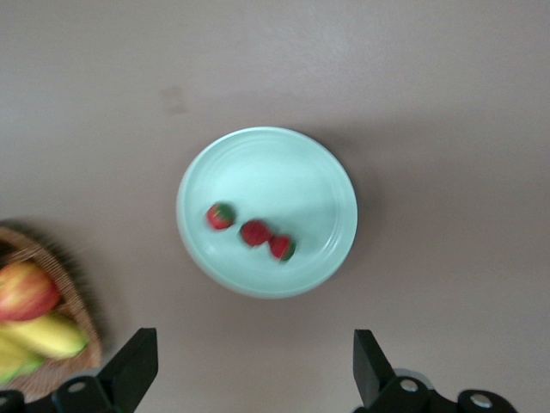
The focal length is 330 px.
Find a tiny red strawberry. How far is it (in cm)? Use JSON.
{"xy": [220, 215], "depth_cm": 38.1}
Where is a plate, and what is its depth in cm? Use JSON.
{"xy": [279, 178], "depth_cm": 37.8}
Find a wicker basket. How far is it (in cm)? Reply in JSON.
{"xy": [20, 245], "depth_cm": 40.3}
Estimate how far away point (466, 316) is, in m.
0.419
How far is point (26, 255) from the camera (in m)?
0.413
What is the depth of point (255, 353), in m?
0.466
